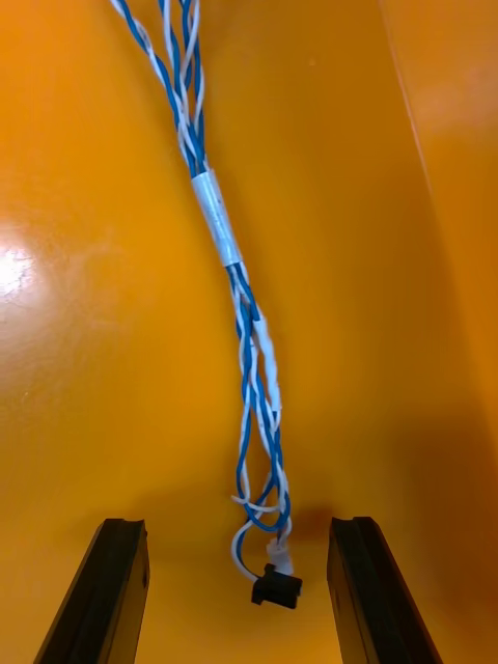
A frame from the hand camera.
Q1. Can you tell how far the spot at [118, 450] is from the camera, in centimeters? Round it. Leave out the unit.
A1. 10

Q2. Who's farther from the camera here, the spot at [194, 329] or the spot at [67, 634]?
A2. spot at [194, 329]

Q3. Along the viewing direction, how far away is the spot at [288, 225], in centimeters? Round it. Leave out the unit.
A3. 9

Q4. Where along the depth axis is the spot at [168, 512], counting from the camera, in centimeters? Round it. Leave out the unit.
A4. 11

